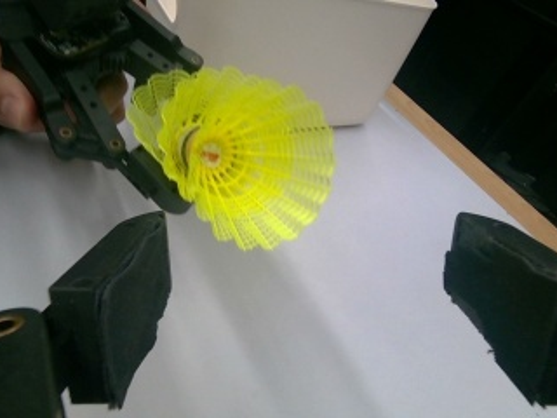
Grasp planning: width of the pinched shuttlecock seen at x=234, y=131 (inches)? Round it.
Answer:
Roughly 3 inches
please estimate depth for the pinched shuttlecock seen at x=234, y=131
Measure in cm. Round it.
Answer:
Roughly 19 centimeters
